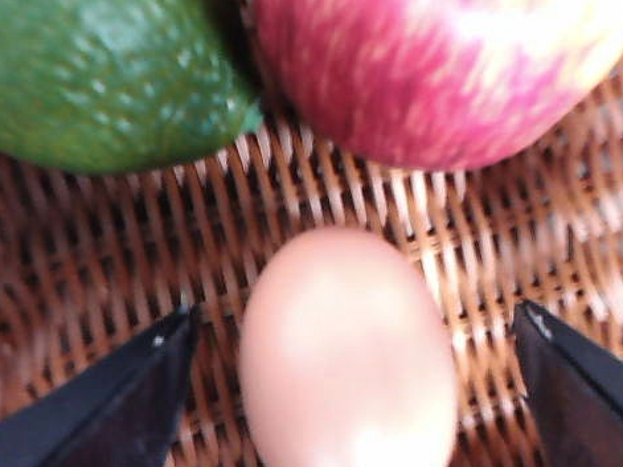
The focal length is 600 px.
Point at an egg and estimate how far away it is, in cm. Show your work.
Pixel: (349, 381)
Edge pixels: (240, 361), (451, 361)
Span in pixels = 451 - 240 = 211 px
True span ~ 4.2 cm
Depth = focal length * true span / span in pixels = 600 * 4.2 / 211 = 11.9 cm
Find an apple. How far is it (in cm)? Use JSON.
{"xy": [443, 1], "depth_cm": 8.2}
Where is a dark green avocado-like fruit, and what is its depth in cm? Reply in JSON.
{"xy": [85, 50], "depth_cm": 9.6}
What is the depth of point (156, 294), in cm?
14.4
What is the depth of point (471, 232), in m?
0.156
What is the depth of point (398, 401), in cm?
11.1
